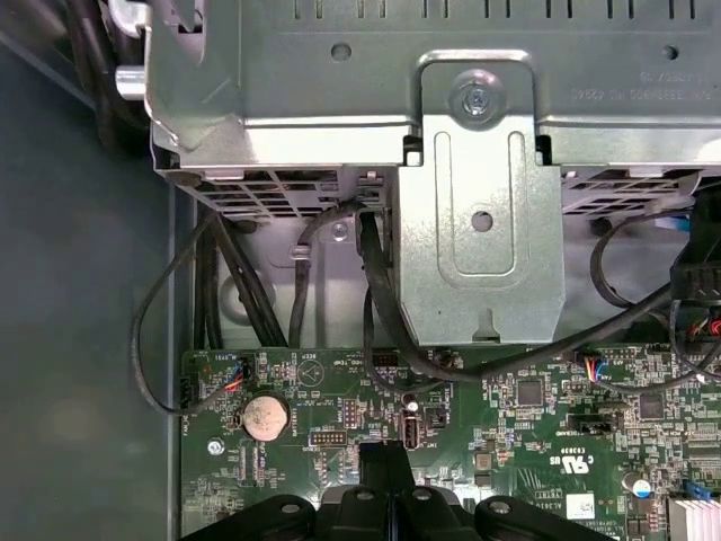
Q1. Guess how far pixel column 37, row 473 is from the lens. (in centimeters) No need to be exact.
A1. ~12 centimeters

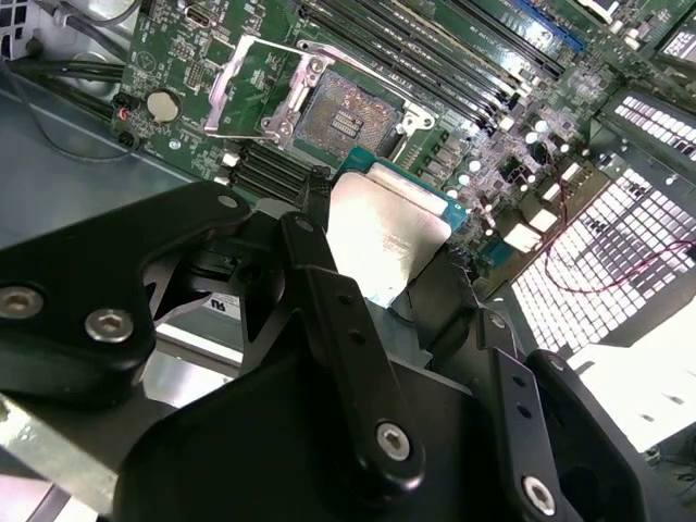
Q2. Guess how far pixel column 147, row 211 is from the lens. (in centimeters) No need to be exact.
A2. ~9 centimeters

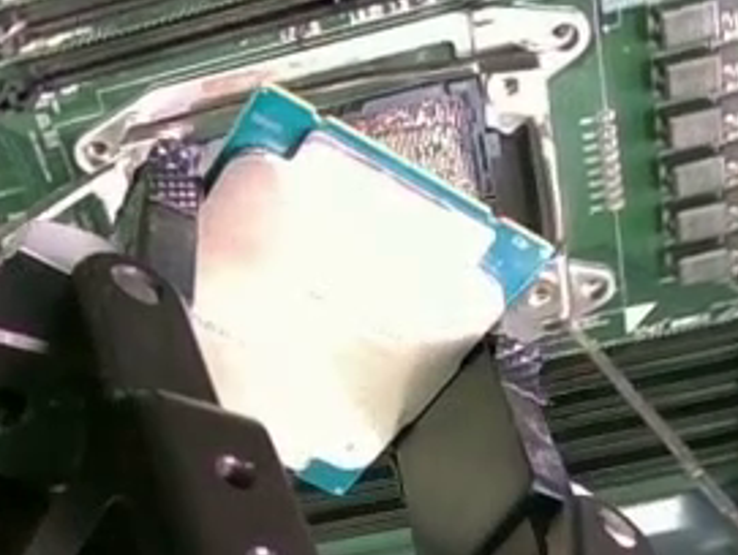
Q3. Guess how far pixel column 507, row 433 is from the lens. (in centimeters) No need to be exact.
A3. ~14 centimeters

